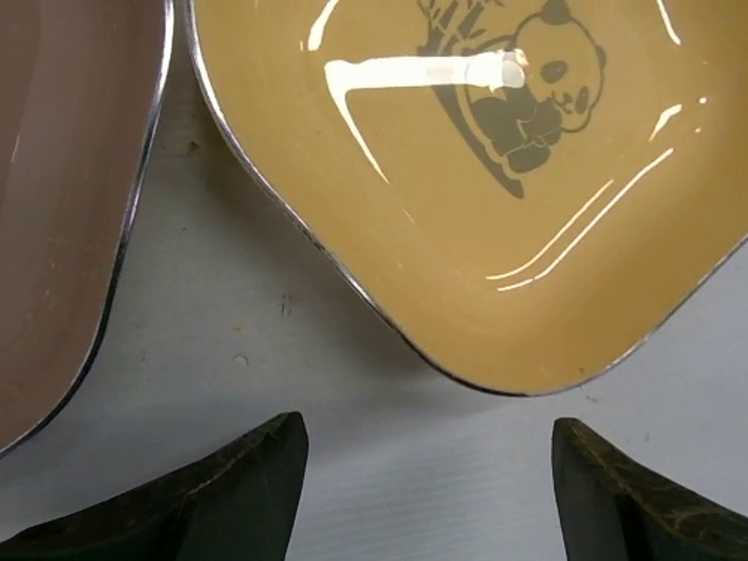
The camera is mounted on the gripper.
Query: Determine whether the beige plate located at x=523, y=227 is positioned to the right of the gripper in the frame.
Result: Yep.
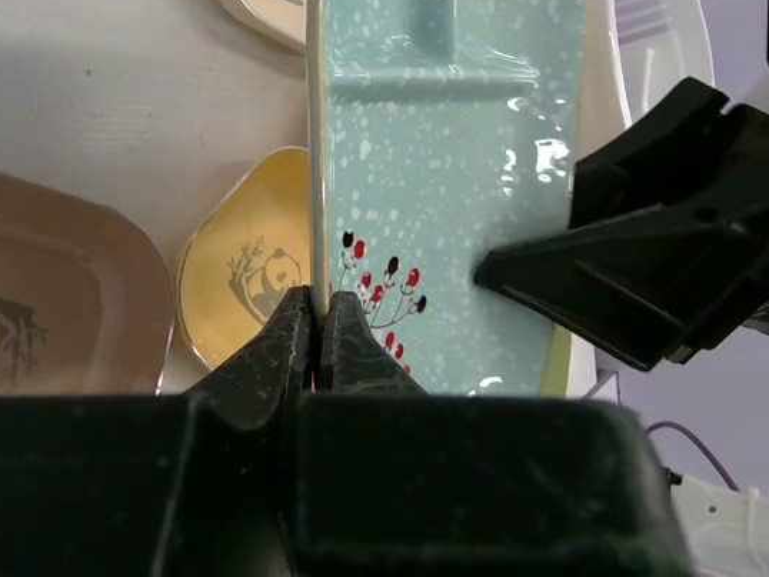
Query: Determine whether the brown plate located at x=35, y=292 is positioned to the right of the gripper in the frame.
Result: Nope.
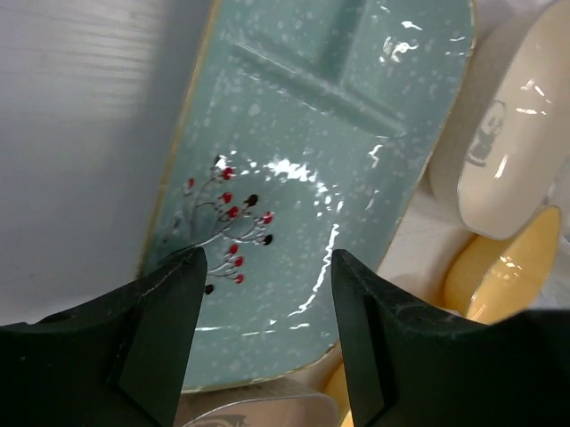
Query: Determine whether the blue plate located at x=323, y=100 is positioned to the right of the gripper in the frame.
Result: Yep.
